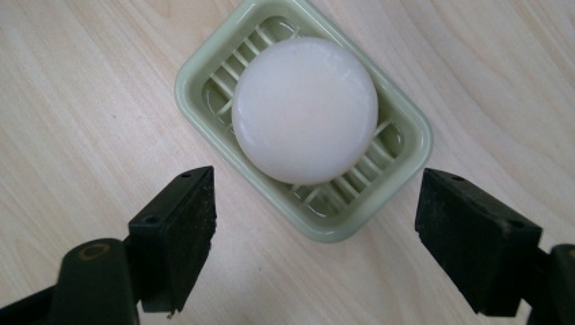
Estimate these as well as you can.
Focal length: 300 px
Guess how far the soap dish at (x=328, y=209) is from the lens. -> 0.164 meters
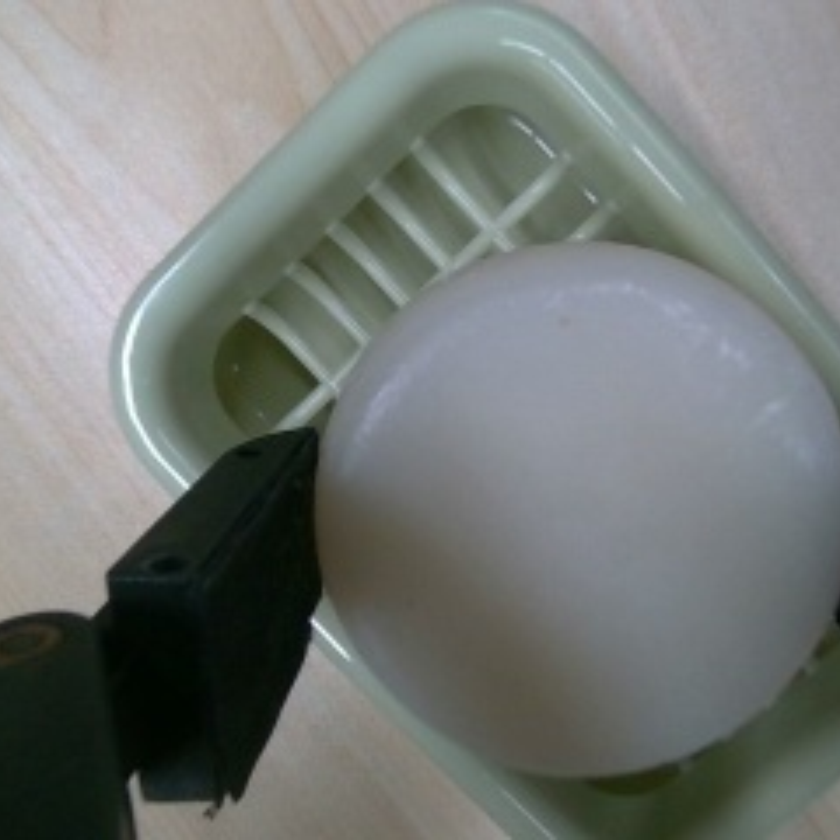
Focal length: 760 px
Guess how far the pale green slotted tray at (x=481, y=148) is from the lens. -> 0.115 meters
